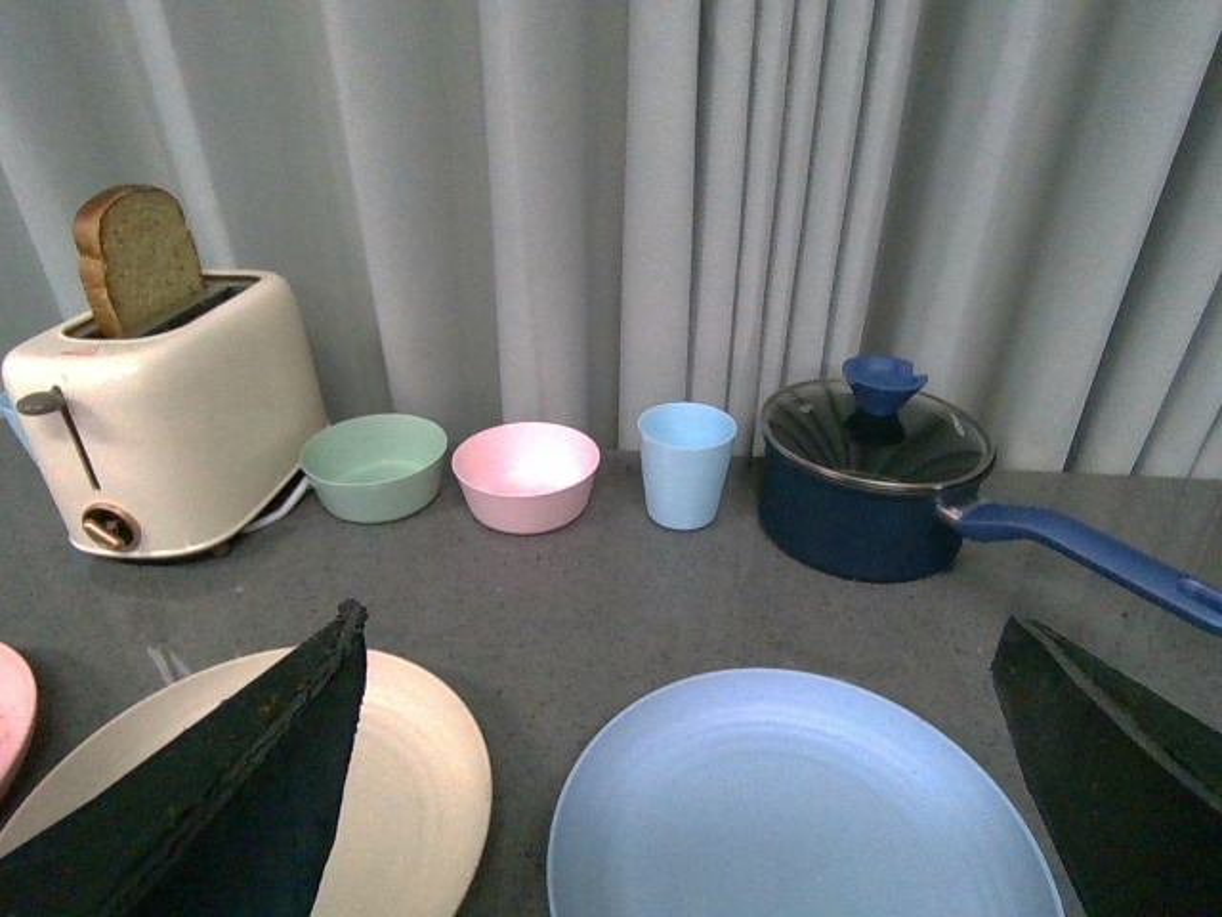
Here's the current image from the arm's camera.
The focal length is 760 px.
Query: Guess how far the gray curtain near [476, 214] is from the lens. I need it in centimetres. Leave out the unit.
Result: 62.9
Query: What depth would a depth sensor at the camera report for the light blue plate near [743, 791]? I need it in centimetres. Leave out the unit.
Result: 39.0
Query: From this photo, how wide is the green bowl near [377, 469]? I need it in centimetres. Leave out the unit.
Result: 10.8
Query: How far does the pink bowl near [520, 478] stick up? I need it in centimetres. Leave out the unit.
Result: 4.3
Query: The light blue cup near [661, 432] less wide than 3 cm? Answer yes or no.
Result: No
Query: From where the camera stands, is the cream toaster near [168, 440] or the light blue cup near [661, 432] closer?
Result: cream toaster
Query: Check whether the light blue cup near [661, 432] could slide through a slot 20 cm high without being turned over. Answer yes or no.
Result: Yes
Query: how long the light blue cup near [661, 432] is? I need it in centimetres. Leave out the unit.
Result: 10.4
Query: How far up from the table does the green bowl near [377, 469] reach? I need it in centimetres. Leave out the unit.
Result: 4.2
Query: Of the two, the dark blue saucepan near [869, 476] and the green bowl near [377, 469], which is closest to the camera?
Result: dark blue saucepan
